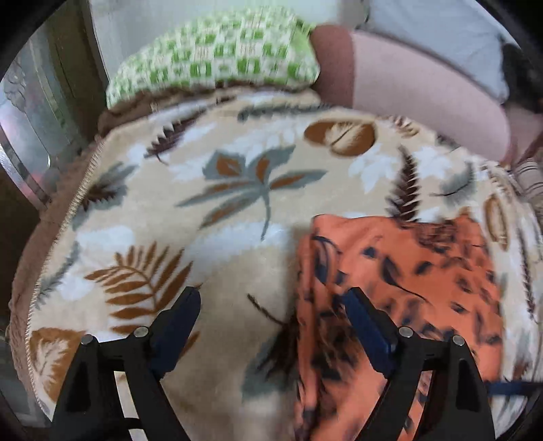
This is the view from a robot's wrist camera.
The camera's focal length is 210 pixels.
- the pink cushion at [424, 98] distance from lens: 33.4 cm
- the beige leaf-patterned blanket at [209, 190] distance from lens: 24.6 cm
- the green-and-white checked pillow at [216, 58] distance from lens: 29.1 cm
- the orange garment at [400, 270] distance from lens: 14.3 cm
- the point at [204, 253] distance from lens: 19.7 cm
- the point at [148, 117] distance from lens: 31.7 cm
